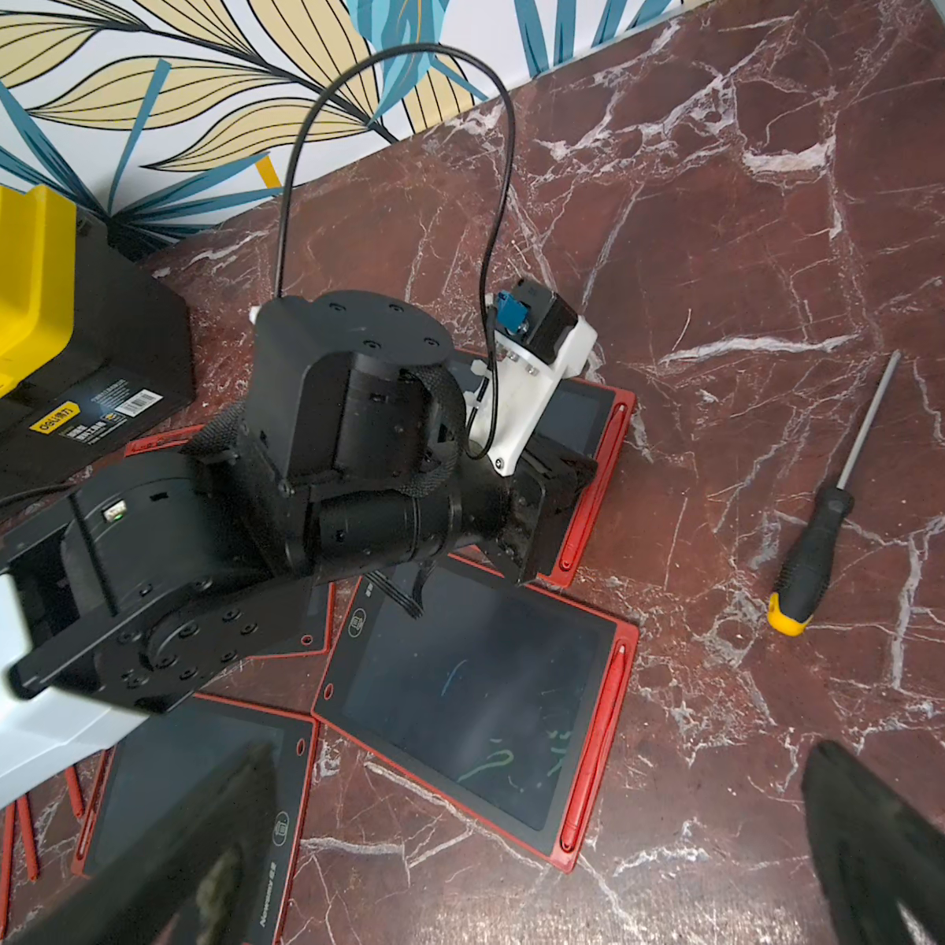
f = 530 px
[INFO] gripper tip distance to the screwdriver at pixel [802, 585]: 26 centimeters
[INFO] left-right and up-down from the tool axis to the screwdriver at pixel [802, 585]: 15 centimeters right and 11 centimeters down
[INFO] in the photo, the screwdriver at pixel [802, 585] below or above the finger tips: above
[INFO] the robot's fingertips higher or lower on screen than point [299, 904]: higher
